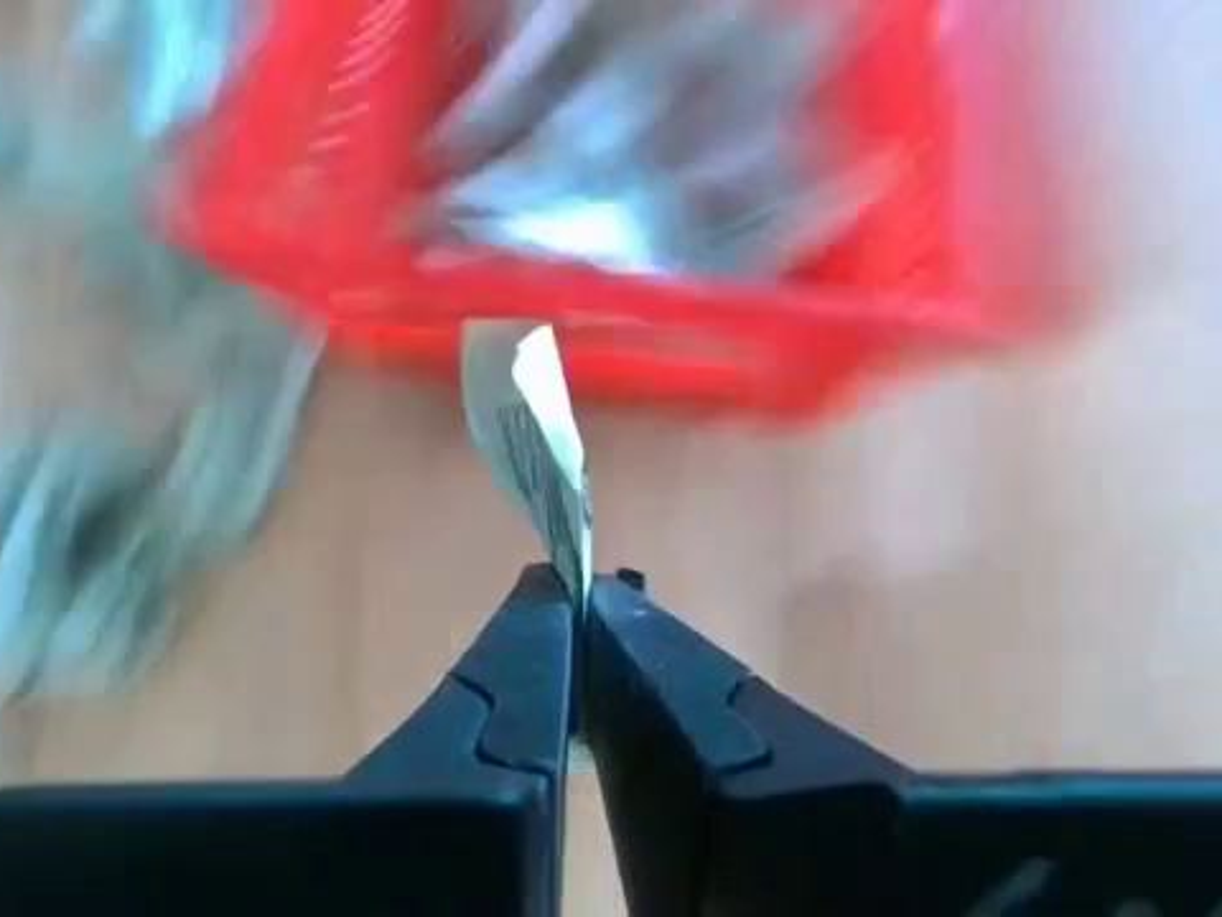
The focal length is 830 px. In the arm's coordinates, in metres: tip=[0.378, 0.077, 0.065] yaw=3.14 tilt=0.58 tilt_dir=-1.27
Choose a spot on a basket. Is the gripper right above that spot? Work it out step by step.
Basket: pixel (619, 207)
Where the gripper would land: (615, 611)
Gap right in the picture ≈ 0.003 m
Gap up in the picture ≈ 0.092 m
Picture right, in the arm's axes = (cos(yaw), sin(yaw)) = (cos(3.14), sin(3.14)) = (-1.000, 0.002)
Picture up, in the arm's axes = (-sin(yaw), cos(yaw)) = (-0.002, -1.000)
Move = gap right × picture right + gap up × picture up = 0.003 × (-1.000, 0.002) + 0.092 × (-0.002, -1.000) = (-0.003, -0.092) m
Target = tip + move = (0.378, 0.077) + (-0.003, -0.092) = (0.375, -0.015) m
Distance to move = √((-0.003)² + (-0.092)²) = 0.092 m
Lined up (within 0.02 m)? 0.092 ≥ 0.02, so no
